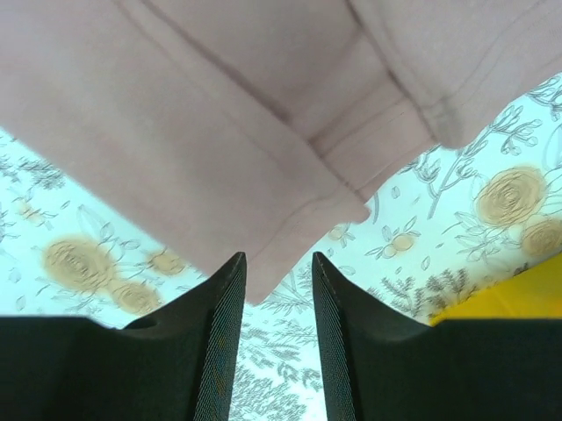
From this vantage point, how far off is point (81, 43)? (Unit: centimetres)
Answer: ~15.5 cm
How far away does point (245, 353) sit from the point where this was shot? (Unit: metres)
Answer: ~0.260 m
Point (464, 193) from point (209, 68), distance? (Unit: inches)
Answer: ~6.1 in
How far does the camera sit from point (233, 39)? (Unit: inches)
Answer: ~6.1 in
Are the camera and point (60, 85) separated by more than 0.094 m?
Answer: Yes
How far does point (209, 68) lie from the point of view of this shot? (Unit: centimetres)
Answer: ~16.1 cm
